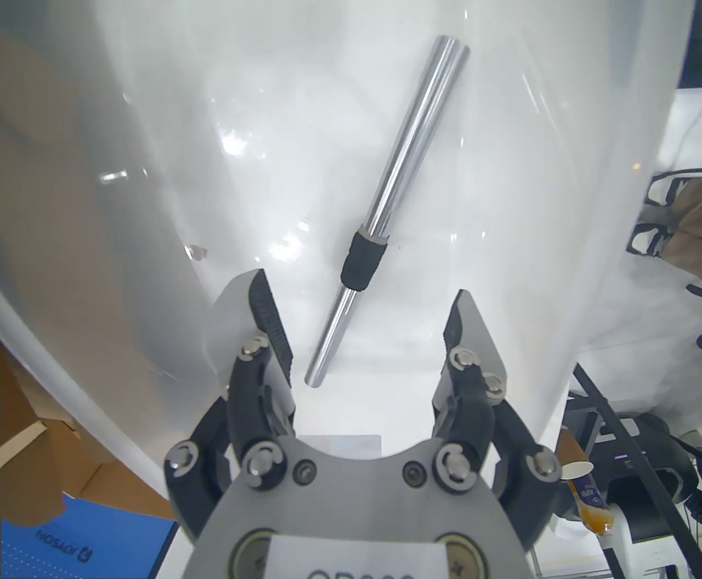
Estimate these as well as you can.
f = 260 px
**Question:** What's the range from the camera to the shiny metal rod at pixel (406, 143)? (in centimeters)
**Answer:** Its depth is about 12.9 centimeters.

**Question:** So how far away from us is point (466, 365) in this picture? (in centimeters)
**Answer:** Somewhere near 8.9 centimeters.

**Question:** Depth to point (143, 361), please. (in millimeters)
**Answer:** It's 141 millimeters away.

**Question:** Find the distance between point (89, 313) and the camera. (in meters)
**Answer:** Its depth is about 0.114 meters.

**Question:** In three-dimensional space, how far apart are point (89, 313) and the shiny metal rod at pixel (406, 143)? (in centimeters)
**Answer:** 17.1 centimeters

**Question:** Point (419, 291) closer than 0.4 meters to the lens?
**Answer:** Yes

